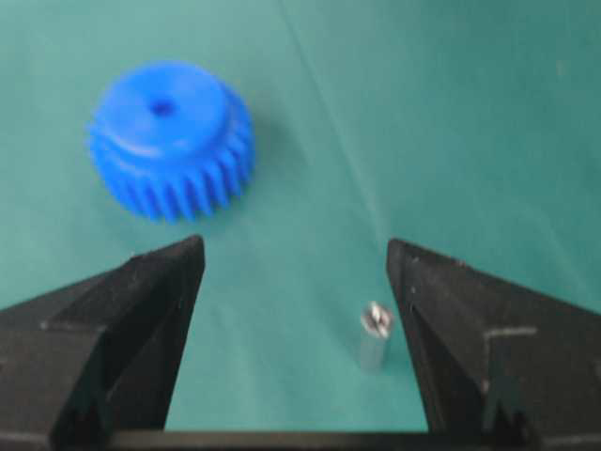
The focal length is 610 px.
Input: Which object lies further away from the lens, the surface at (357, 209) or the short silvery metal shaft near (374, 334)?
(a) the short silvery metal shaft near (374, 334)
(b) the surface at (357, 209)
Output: b
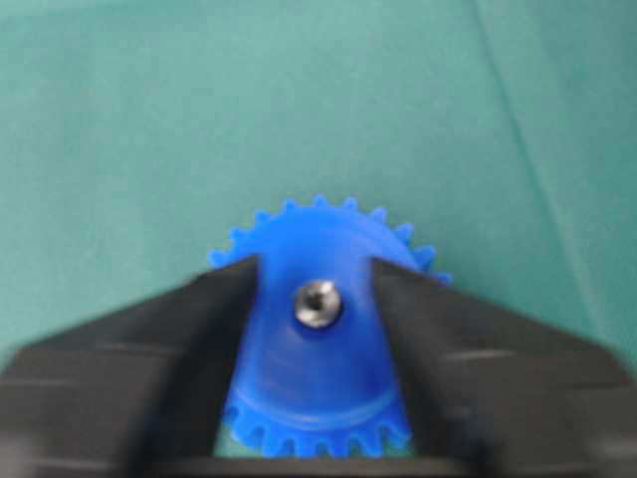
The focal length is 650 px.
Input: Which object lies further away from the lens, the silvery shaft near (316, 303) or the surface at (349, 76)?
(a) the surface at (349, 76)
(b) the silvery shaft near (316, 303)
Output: a
